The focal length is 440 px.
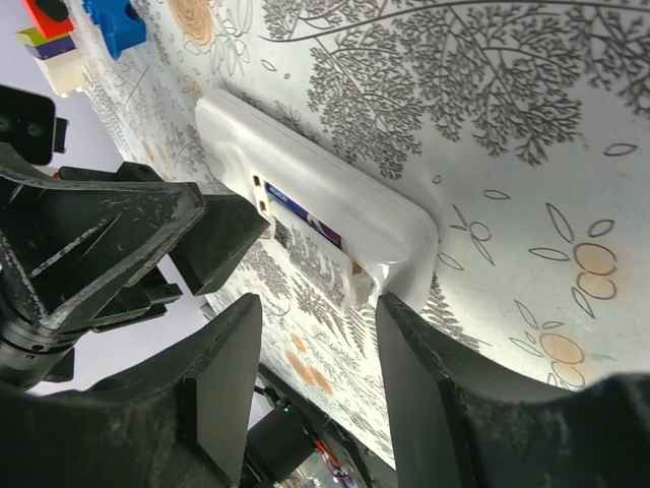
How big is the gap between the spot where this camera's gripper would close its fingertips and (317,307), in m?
0.124

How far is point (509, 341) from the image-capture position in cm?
14.4

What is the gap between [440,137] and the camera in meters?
0.120

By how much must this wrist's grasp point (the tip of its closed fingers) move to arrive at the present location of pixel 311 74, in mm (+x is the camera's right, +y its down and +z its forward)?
(-2, -77, 0)

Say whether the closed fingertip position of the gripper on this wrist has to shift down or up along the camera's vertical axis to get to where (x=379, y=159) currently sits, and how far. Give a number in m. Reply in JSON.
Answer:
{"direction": "up", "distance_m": 0.048}

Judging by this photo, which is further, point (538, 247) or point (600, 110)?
point (538, 247)

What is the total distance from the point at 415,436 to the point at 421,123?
80 mm

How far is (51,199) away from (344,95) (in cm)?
14.4

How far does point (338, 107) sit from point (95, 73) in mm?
346

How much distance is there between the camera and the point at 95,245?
0.615 feet

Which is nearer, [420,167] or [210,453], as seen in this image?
[210,453]

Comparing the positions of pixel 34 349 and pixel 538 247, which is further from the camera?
pixel 34 349

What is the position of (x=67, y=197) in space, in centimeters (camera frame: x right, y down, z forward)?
(-11.4, -2.0, 19.3)

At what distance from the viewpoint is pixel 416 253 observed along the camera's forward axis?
13.9 centimetres

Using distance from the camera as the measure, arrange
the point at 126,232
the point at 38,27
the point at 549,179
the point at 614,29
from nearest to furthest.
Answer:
the point at 614,29
the point at 549,179
the point at 126,232
the point at 38,27

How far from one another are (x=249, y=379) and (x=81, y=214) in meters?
0.118

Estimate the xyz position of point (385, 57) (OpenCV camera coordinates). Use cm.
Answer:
(1.6, -5.1, 12.0)

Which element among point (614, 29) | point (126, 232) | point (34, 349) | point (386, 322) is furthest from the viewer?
point (34, 349)

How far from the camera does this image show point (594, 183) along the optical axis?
0.307ft

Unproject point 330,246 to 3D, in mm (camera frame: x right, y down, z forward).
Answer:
(2, 1, 155)

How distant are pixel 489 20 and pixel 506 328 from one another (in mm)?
93

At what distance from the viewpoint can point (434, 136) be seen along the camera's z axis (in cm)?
12.2

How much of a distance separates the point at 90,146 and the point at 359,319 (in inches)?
20.15

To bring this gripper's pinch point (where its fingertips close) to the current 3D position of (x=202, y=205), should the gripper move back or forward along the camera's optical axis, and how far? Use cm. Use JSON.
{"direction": "forward", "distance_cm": 2.4}

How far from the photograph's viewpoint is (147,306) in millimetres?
230

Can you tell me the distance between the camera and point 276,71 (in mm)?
165

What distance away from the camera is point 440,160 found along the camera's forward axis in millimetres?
124
